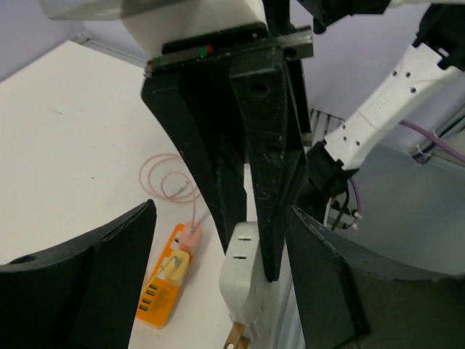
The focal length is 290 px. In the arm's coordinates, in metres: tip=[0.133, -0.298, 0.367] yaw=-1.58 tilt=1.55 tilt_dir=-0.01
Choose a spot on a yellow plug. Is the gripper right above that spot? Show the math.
Yellow plug: at (175, 269)
Spot straight below the gripper: (217, 221)
Gap right in the image ~ -0.031 m
Gap up in the image ~ 0.069 m (measured parallel to the ground, though from here the point appears below the landing spot)
Image right, in the arm's axes = (cos(yaw), sin(yaw)) = (cos(-1.58), sin(-1.58)) = (-0.009, -1.000)
Image up, in the arm's axes = (-sin(yaw), cos(yaw)) = (1.000, -0.009)
Move = gap right * image right + gap up * image up = -0.031 * (-0.009, -1.000) + 0.069 * (1.000, -0.009) = (0.069, 0.030) m
Target = tip + move = (0.133, -0.298) + (0.069, 0.030) = (0.202, -0.268) m
Distance to move = sqrt(0.069**2 + 0.030**2) = 0.075 m
Lined up (within 0.02 m)? 0.075 >= 0.02, so no
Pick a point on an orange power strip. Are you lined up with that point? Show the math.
Orange power strip: at (158, 296)
Spot straight below the gripper: (217, 221)
Gap right in the image ~ -0.051 m
Gap up in the image ~ 0.041 m (measured parallel to the ground, though from here the point appears below the landing spot)
Image right, in the arm's axes = (cos(yaw), sin(yaw)) = (cos(-1.58), sin(-1.58)) = (-0.009, -1.000)
Image up, in the arm's axes = (-sin(yaw), cos(yaw)) = (1.000, -0.009)
Move = gap right * image right + gap up * image up = -0.051 * (-0.009, -1.000) + 0.041 * (1.000, -0.009) = (0.041, 0.051) m
Target = tip + move = (0.133, -0.298) + (0.041, 0.051) = (0.174, -0.247) m
Distance to move = sqrt(0.041**2 + 0.051**2) = 0.065 m
Lined up (within 0.02 m)? 0.065 >= 0.02, so no
